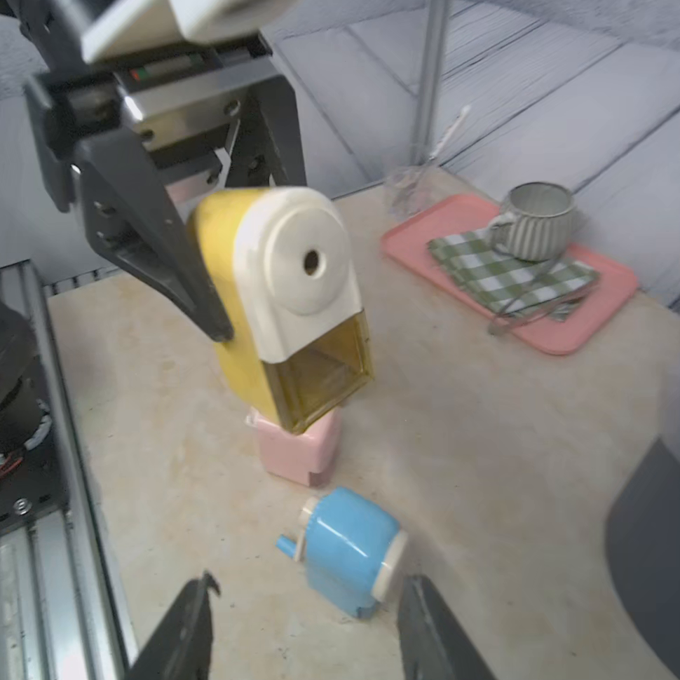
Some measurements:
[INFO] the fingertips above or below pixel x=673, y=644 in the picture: above
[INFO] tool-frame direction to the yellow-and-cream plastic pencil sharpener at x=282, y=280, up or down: up
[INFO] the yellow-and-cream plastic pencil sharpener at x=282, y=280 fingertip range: 0.085m
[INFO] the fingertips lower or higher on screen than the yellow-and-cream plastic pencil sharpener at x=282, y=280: lower
